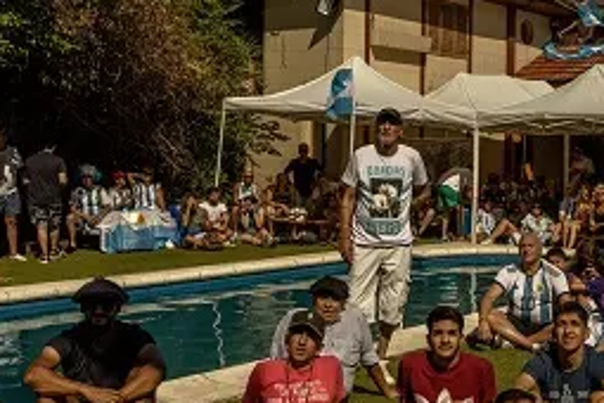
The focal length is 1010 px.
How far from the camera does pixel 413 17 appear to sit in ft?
87.9

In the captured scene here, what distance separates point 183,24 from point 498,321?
14.8 m

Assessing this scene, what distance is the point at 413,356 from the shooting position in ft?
19.5

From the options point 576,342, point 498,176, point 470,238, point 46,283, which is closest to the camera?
point 576,342

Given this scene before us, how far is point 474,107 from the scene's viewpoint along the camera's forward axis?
821 inches

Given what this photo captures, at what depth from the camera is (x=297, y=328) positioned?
5709 millimetres

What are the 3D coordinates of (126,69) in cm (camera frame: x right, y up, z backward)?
(-337, 258, -2069)

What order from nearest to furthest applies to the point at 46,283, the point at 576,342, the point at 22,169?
the point at 576,342
the point at 46,283
the point at 22,169

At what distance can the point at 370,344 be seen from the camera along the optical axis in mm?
6987

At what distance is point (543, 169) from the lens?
2840 centimetres

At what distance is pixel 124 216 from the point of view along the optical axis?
699 inches

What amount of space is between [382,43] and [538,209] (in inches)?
297

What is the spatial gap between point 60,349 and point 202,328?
254 inches

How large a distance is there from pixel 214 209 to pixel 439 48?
11070 mm

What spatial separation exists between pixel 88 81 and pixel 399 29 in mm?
9348

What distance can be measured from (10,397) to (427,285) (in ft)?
26.5

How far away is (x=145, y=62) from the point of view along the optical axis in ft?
67.9

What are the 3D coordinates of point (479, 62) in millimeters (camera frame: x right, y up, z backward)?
(5109, 4003, -28731)

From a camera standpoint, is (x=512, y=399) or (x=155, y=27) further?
(x=155, y=27)

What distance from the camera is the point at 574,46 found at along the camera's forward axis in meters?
27.5

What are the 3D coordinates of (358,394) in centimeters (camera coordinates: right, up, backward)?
(46, -156, -818)

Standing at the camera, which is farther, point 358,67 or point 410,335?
point 358,67
